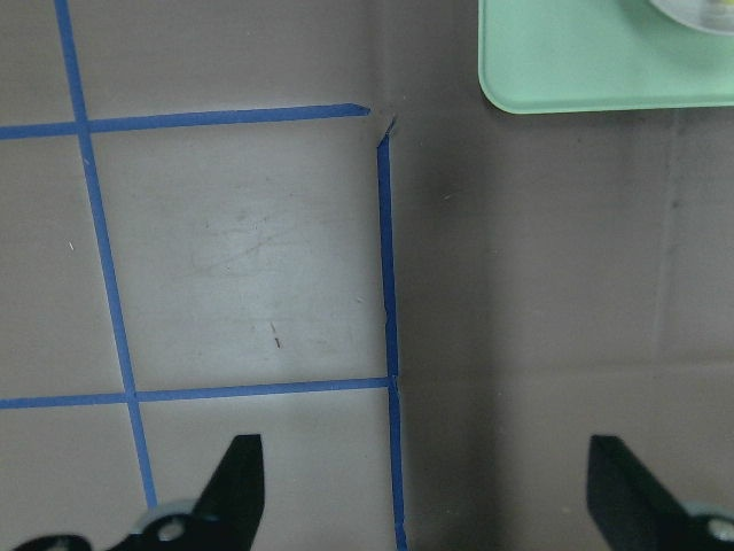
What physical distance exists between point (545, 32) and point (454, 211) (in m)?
0.156

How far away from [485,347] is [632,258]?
0.149m

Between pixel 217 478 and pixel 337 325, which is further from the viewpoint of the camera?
pixel 337 325

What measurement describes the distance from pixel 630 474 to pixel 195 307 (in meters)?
0.406

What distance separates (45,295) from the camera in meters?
0.463

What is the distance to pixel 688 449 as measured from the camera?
0.510 meters

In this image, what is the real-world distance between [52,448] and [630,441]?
0.549 m

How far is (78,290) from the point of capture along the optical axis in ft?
1.517

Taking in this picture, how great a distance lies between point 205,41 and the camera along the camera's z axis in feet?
1.365

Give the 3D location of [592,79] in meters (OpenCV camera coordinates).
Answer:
(0.177, -0.156, 0.425)

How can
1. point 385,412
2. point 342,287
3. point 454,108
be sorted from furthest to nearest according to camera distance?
1. point 385,412
2. point 342,287
3. point 454,108

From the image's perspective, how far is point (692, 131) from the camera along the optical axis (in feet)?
1.442

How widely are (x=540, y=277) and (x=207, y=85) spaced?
1.057 ft

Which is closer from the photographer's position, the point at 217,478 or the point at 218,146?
the point at 217,478

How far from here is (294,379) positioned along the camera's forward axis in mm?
485

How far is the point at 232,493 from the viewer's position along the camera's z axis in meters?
0.118

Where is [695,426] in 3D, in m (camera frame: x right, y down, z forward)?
(0.308, 0.145, 0.504)

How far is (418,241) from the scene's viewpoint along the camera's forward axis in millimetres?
457

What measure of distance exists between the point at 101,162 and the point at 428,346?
1.045 feet

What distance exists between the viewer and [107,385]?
0.485 m

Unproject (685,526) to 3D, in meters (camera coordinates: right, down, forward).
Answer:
(0.063, 0.051, 0.107)

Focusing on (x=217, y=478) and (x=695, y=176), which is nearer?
(x=217, y=478)

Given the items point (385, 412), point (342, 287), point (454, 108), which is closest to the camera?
point (454, 108)
